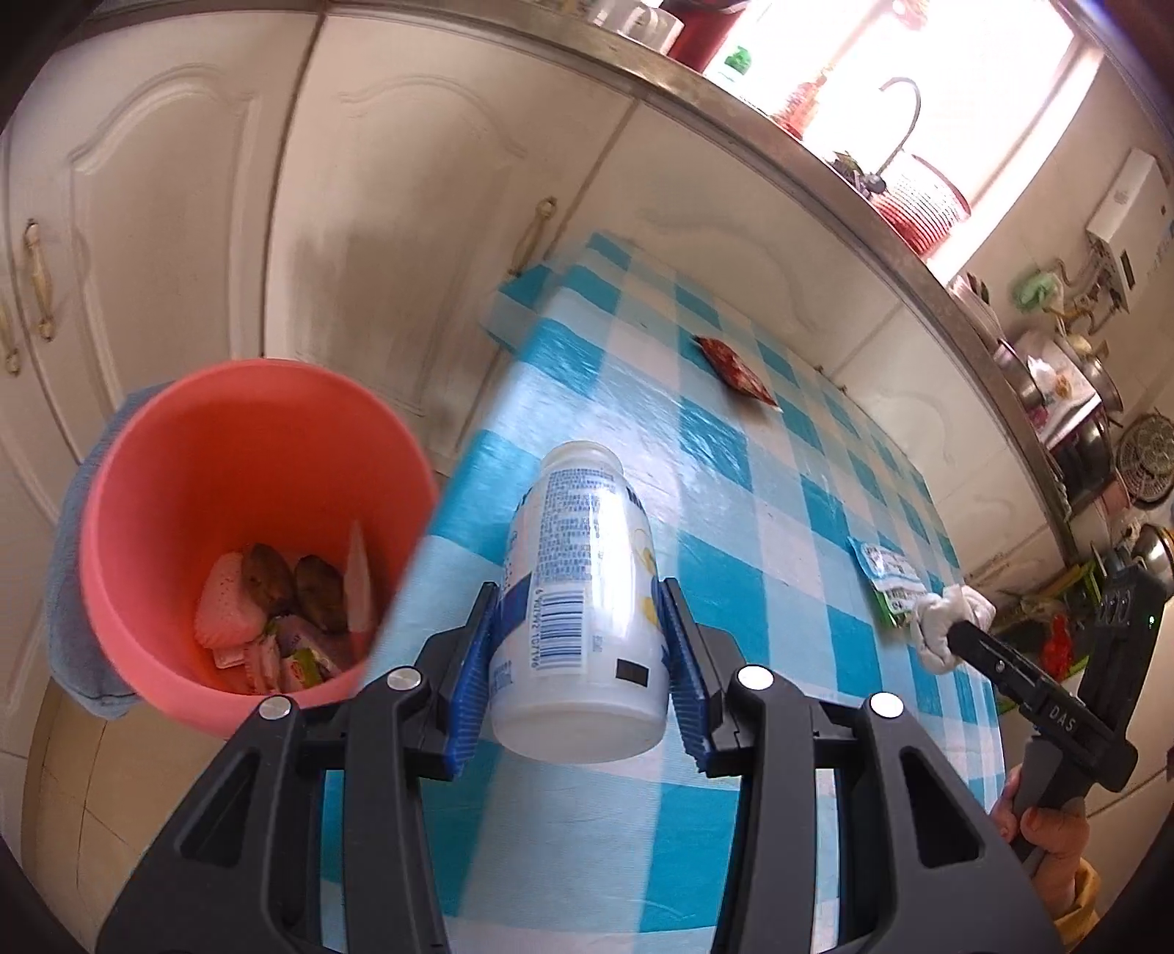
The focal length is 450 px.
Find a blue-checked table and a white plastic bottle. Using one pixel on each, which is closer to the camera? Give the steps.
Blue-checked table: at (771, 528), depth ≈ 24.5 cm
White plastic bottle: at (580, 587), depth ≈ 9.4 cm
Compare the depths: 9.4 < 24.5
Closer: white plastic bottle
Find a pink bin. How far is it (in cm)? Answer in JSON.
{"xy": [250, 528], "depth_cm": 32.7}
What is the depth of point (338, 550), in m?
0.36
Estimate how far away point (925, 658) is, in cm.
18.3
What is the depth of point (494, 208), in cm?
45.2
